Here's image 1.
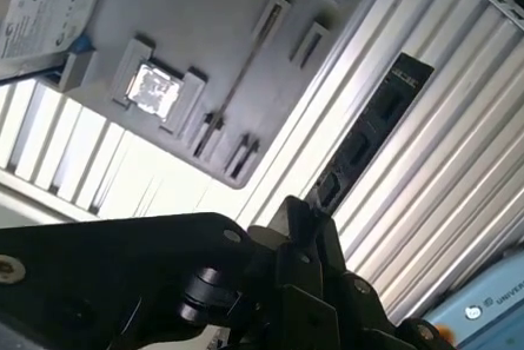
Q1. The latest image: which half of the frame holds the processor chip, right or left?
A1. left

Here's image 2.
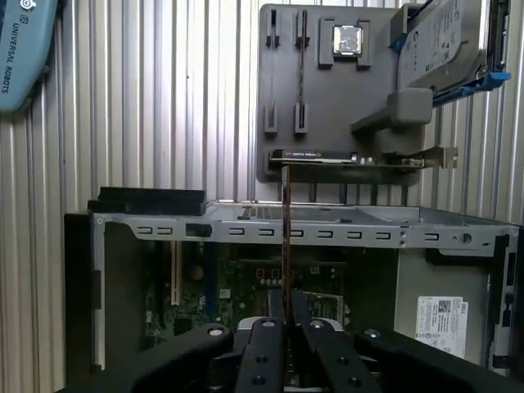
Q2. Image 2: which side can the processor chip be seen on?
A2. right

